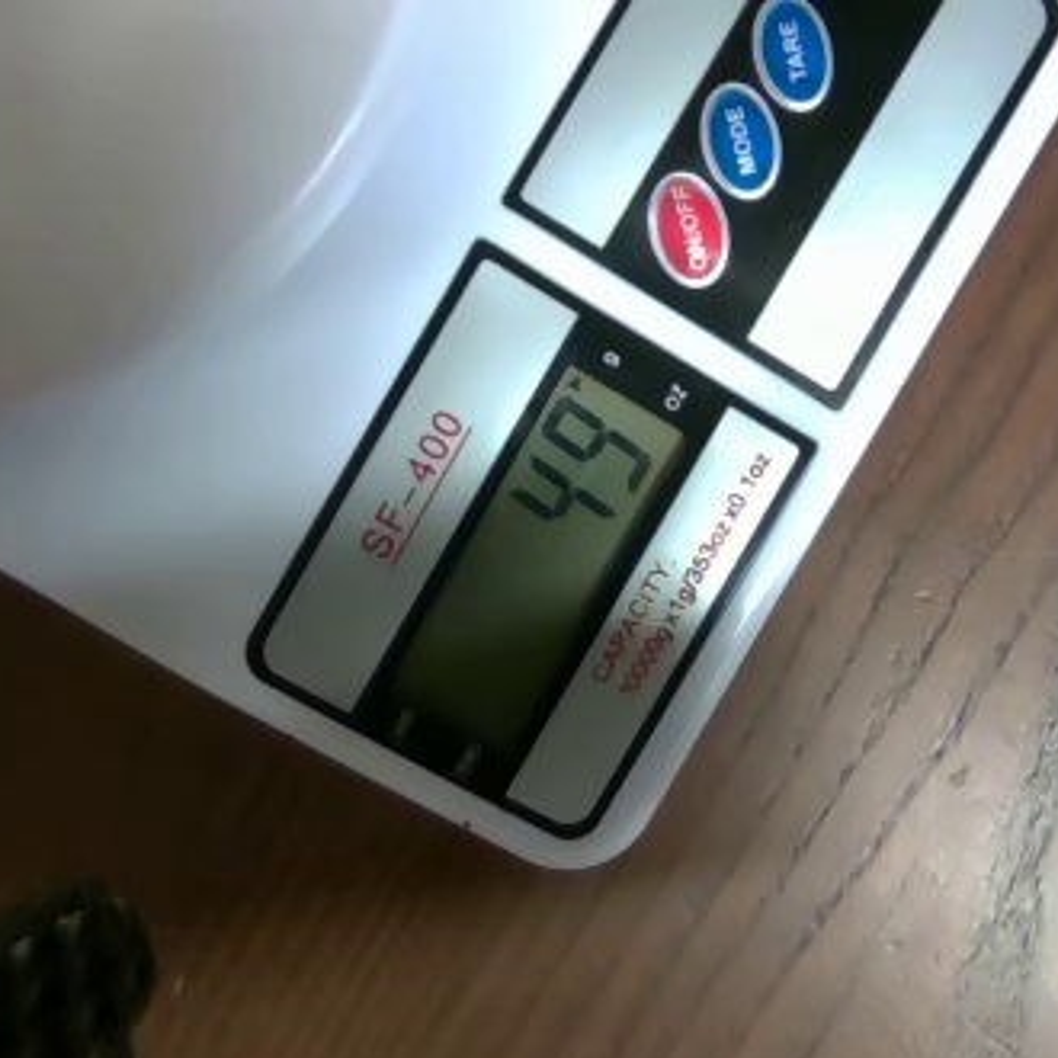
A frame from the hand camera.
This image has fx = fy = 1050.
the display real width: 2.0 cm
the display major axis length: 5.3 cm
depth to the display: 14.8 cm
